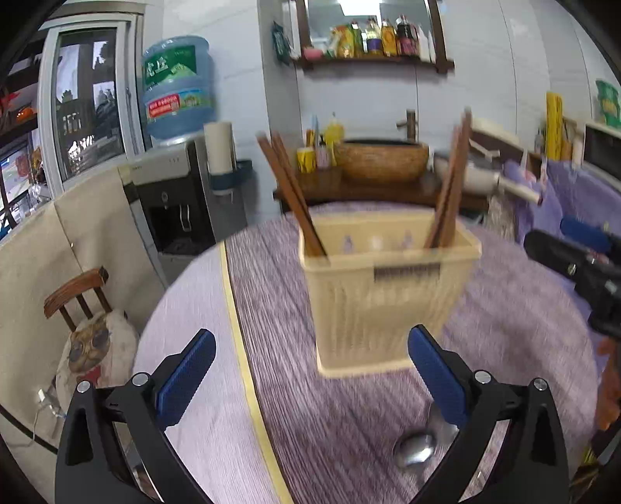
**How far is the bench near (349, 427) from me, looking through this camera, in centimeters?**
18.7 cm

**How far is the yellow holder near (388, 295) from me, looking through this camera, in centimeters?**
16.8 cm

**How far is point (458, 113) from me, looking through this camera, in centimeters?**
83.7 cm

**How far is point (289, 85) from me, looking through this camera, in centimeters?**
87.0 cm

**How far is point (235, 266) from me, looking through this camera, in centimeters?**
42.1 cm

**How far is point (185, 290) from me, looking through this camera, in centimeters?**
37.5 cm

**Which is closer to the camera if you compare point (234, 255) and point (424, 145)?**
point (234, 255)

